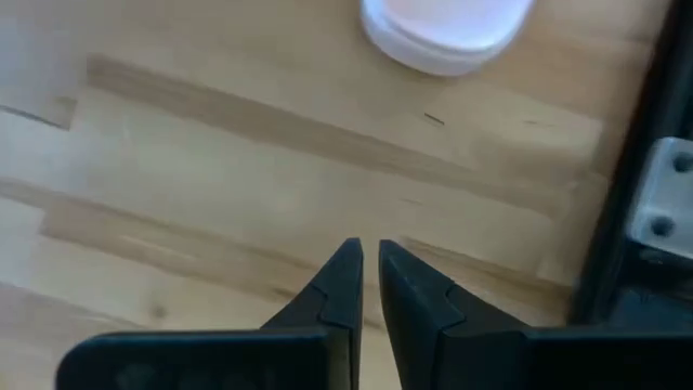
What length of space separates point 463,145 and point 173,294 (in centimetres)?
16.9

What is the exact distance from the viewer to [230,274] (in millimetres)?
183

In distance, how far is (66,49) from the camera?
181 millimetres

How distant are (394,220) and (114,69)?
0.165 metres

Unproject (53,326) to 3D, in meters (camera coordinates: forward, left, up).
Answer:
(0.183, 0.153, -0.069)

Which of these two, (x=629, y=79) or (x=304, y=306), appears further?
(x=629, y=79)

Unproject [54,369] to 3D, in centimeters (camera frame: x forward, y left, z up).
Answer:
(18.3, 15.3, -9.2)

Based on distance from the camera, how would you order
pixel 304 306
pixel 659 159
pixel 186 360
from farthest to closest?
pixel 659 159, pixel 304 306, pixel 186 360

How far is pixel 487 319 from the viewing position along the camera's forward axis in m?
0.062

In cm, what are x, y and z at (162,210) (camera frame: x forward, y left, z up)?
(18.2, 9.5, -0.9)

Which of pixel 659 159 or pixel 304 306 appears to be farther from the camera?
pixel 659 159

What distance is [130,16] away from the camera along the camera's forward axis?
0.180 meters

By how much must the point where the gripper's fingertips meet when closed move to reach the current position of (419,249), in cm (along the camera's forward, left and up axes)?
(7.3, -2.8, -1.0)

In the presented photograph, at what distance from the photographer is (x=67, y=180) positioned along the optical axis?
0.182 m

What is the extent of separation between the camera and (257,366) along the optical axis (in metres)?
0.035

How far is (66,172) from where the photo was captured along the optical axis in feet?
0.596

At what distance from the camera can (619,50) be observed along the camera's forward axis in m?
0.181

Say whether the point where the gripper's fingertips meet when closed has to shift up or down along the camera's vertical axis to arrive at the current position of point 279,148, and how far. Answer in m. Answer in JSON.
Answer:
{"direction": "up", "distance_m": 0.042}

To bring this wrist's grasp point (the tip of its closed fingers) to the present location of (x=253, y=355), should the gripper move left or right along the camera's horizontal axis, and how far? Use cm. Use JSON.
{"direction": "left", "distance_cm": 2.0}

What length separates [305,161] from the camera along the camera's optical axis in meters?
0.182

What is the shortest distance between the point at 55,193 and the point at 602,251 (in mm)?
279

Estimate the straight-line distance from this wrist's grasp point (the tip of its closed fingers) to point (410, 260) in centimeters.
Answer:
2.1

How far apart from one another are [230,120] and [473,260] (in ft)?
0.476

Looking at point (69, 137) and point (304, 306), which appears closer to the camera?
point (304, 306)

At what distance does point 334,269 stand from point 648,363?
0.187ft

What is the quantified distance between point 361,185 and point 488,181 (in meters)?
0.066

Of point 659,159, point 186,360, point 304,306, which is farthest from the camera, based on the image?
point 659,159
